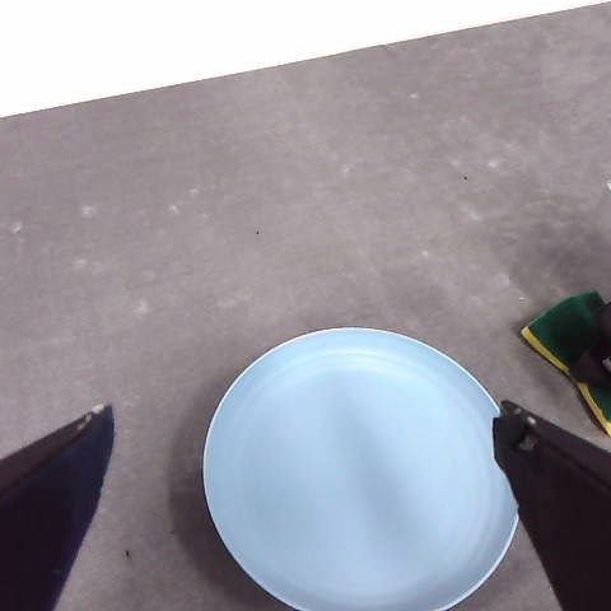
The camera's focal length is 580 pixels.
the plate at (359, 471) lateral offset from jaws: 1.4 inches to the right.
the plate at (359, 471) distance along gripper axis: 8.3 inches.
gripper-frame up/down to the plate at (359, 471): 6.6 inches down.
